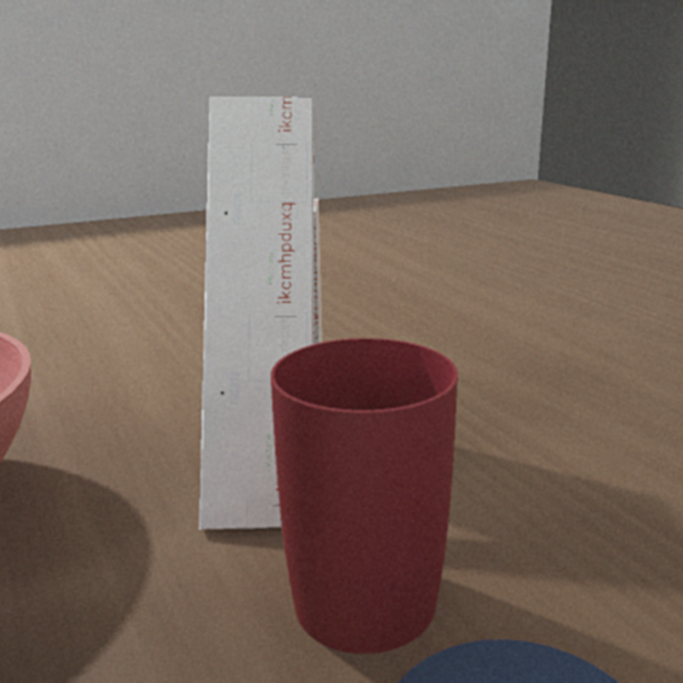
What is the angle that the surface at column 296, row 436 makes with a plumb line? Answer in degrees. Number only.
0
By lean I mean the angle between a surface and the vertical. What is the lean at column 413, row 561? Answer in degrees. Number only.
3
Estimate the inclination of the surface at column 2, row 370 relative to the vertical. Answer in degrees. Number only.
19
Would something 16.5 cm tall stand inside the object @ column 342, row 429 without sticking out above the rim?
no
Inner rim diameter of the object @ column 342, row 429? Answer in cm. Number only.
5.9
